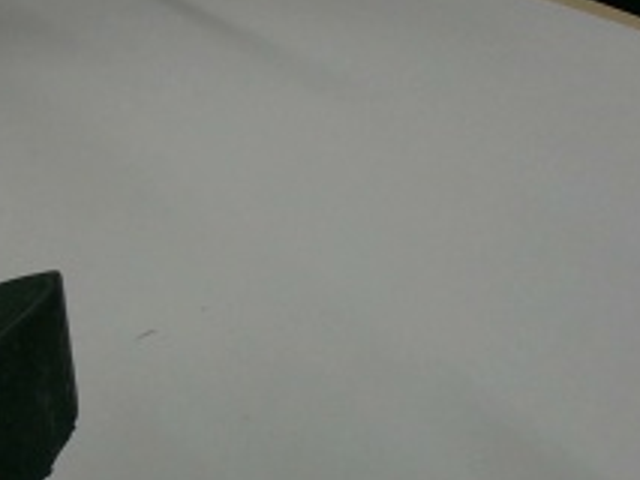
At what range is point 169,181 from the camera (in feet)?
0.832

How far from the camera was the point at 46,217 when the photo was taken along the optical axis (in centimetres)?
23.2

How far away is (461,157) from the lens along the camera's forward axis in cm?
28.4

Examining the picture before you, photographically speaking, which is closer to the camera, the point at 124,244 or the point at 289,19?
the point at 124,244

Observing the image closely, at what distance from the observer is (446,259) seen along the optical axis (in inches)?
9.01

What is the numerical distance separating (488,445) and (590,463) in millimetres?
27

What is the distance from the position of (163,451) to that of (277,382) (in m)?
0.036

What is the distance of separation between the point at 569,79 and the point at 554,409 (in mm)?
231

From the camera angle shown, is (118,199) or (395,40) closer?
(118,199)

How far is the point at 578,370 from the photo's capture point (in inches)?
7.58

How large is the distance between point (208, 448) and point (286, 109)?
7.19 inches

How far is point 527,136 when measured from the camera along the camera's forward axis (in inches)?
11.92

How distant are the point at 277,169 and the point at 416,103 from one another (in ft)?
0.304

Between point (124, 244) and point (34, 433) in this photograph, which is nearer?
point (34, 433)

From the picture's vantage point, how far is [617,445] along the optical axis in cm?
17.3

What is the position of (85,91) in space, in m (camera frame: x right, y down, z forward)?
(-0.108, -0.069, 0.306)

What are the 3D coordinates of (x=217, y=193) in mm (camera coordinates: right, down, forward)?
(-39, -18, 250)

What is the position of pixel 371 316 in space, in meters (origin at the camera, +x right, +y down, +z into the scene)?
(0.016, 0.024, 0.204)

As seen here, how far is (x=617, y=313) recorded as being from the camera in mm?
213

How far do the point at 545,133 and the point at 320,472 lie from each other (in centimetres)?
20.9

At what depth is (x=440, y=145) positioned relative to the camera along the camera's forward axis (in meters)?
0.291

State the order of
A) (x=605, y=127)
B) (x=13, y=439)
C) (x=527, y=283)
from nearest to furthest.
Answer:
(x=13, y=439), (x=527, y=283), (x=605, y=127)

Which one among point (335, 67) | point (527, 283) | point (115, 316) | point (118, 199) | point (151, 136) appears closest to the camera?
point (115, 316)
